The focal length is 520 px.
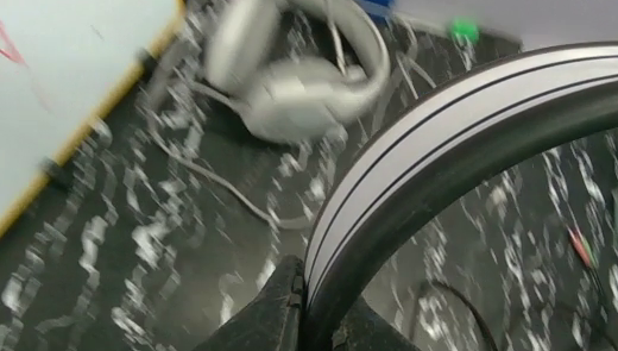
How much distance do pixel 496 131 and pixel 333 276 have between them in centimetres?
3.8

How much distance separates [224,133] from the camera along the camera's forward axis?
0.575 meters

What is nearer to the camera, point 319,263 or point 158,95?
point 319,263

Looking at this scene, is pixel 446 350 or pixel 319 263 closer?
pixel 319 263

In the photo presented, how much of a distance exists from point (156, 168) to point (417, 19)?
1.271 feet

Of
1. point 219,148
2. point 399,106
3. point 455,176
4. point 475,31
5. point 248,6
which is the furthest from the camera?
point 475,31

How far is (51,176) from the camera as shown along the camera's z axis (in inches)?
19.32

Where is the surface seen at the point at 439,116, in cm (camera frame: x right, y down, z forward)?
(2.4, -1.1, 9.6)

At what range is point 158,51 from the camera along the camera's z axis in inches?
23.18

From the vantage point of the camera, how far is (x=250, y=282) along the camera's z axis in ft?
1.727

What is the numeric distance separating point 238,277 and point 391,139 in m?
0.446

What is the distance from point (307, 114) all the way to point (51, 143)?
0.247m

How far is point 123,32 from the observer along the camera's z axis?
0.536m

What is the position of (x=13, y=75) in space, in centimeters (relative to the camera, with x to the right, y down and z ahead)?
(-25.7, -8.6, 45.8)

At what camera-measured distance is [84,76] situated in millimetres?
512

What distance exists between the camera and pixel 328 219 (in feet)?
0.359

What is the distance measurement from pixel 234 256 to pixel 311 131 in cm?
15.3

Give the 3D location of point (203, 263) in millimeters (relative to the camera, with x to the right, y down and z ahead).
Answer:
(-107, 90, 523)

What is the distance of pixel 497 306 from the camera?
573mm

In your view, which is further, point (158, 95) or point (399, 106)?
point (399, 106)

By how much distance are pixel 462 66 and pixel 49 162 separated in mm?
500

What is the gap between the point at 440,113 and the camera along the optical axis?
0.318 ft

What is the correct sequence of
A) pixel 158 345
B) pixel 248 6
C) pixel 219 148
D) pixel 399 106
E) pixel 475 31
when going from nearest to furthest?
pixel 158 345 < pixel 248 6 < pixel 219 148 < pixel 399 106 < pixel 475 31
